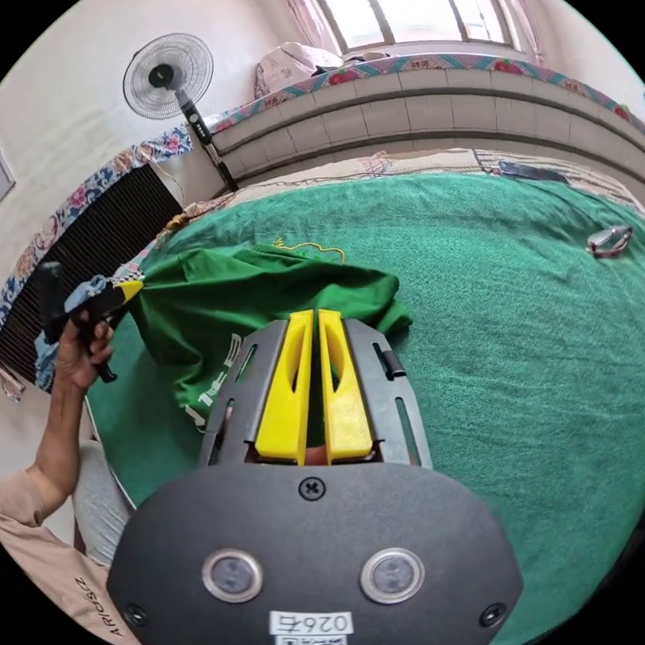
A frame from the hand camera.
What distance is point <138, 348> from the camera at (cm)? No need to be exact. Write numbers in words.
Forty-five centimetres
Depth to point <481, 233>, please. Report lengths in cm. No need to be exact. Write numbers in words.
Thirty centimetres
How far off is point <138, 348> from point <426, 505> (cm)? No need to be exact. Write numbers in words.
Sixty-three centimetres
